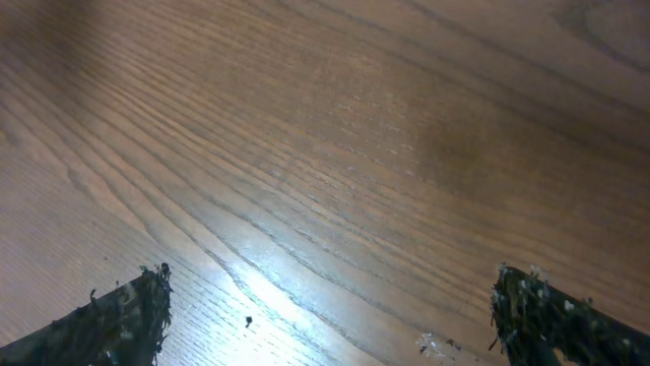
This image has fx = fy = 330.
how far away is the surface at [471, 339] from the camera in this shot 0.197 m
what's the gap in depth from the surface at [523, 159] to the surface at [242, 36] 0.048 m
Farther one, the surface at [78, 225] or the surface at [239, 99]? The surface at [78, 225]
Need depth of the surface at [247, 52] from the camera. 0.238 m
depth of the surface at [282, 112] 0.231 m
